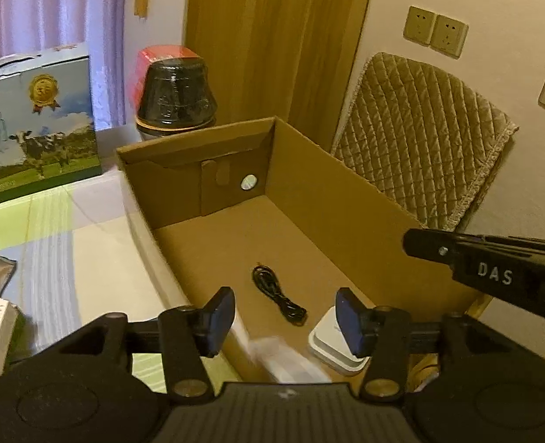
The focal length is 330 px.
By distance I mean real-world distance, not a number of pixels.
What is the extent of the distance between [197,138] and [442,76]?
562mm

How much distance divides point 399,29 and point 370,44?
10.4 cm

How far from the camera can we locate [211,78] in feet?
2.170

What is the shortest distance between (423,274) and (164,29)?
0.743 m

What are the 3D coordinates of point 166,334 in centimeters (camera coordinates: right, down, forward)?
(-3.0, 3.2, 8.5)

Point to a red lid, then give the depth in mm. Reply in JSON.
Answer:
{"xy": [170, 51], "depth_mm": 462}

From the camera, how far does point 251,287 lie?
14.62 inches

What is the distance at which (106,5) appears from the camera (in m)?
0.965

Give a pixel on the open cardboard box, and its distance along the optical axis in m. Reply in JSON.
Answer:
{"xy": [337, 199], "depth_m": 0.371}

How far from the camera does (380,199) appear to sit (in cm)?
31.5

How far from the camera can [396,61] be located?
0.686 metres

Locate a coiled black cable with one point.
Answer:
(278, 293)

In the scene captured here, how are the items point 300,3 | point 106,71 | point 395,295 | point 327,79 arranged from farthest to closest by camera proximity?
point 106,71, point 327,79, point 300,3, point 395,295

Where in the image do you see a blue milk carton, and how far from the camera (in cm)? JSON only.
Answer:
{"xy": [21, 129], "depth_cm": 35.5}

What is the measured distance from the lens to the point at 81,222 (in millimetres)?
403

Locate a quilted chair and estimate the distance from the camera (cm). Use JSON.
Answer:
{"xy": [420, 138], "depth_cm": 67.9}

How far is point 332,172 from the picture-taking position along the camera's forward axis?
0.362 meters

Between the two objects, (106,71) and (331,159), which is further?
(106,71)

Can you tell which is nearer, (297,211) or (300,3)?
(297,211)

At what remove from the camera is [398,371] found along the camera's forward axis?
65 millimetres

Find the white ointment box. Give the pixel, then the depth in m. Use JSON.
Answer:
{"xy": [280, 357], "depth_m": 0.310}

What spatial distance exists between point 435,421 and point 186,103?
0.467m

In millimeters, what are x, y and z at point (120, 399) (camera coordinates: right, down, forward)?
(-31, 35, 53)
